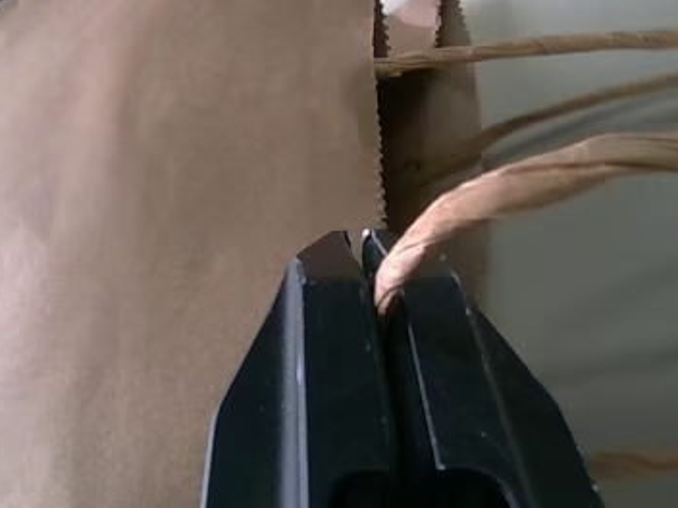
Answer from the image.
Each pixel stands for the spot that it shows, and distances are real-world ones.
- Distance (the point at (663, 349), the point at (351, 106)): 62mm
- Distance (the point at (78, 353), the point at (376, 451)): 80mm
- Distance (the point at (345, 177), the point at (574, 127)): 51mm
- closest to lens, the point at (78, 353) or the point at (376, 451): the point at (376, 451)
